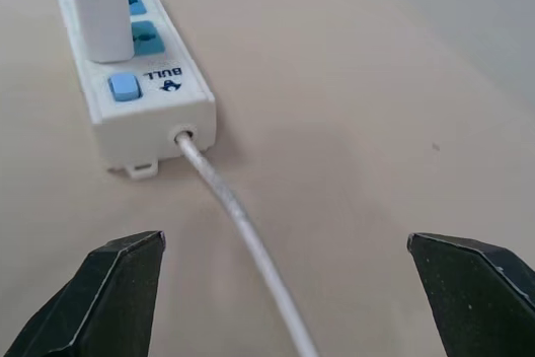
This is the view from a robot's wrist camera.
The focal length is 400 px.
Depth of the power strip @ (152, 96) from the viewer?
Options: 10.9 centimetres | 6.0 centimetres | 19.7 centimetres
19.7 centimetres
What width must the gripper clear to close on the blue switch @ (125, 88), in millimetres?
13 millimetres.
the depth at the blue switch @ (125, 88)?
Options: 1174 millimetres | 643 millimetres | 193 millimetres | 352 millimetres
193 millimetres
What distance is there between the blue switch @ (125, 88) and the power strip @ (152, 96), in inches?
0.5 inches.
